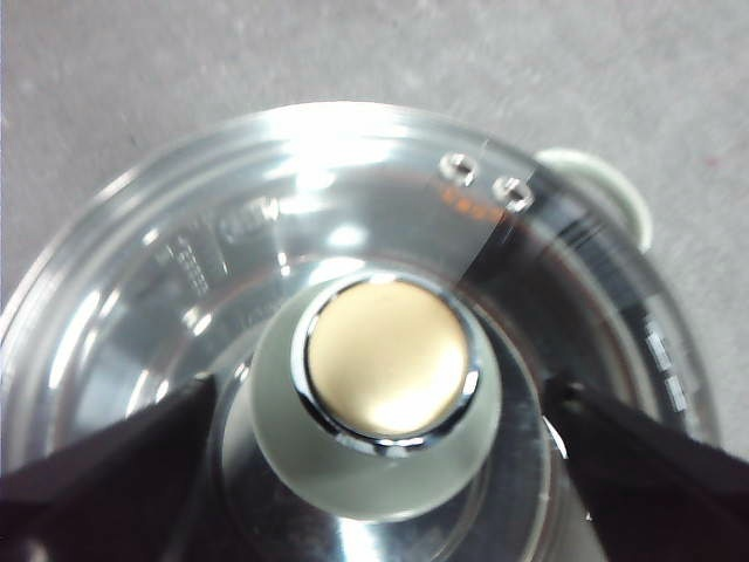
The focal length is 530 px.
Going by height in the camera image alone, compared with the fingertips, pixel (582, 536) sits lower.
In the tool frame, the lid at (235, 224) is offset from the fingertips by 5.9 centimetres to the left, 1.9 centimetres up and 9.3 centimetres forward.
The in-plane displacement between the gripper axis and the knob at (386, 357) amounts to 0.1 centimetres to the right and 1.0 centimetres up.
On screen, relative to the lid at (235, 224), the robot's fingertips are lower.
